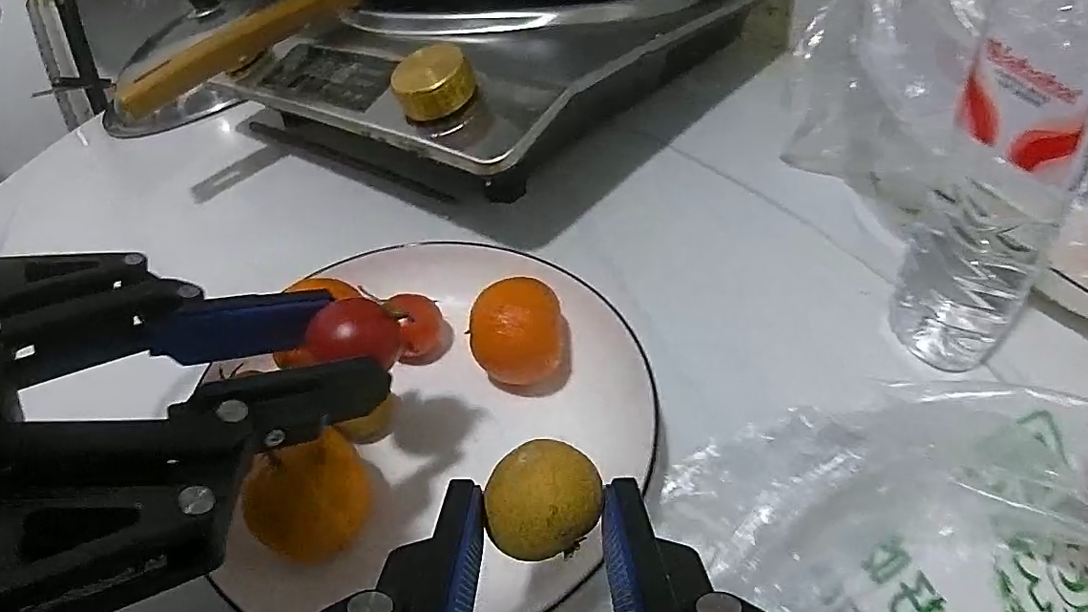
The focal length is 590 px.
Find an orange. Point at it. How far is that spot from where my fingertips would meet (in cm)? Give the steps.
Where the fingertips would meet: pixel (545, 502), depth ≈ 12.9 cm
Orange: pixel (513, 317), depth ≈ 21.1 cm
Ahead = object depth - fingertip depth = 21.1 - 12.9 = 8.2 cm
Right of the fingertips ≈ -1.1 cm
Down from the fingertips ≈ -4.5 cm
Total distance = √(ahead² + right² + down²) = √(8.2² + (-1.1)² + (-4.5)²) = 9.4 cm
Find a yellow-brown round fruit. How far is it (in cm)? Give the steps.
Pixel: (546, 485)
Edge pixels: (543, 439), (543, 559)
Span in the image = 559 - 439 = 120 px
Physical span ≈ 2.5 cm
Distance from the camera = focal length · physical span / span in the image = 590 · 2.5 / 120 = 12.3 cm
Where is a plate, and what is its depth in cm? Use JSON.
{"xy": [455, 421], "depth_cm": 22.6}
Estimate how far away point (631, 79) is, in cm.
34.8
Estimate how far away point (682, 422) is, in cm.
22.8
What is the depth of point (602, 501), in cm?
11.9
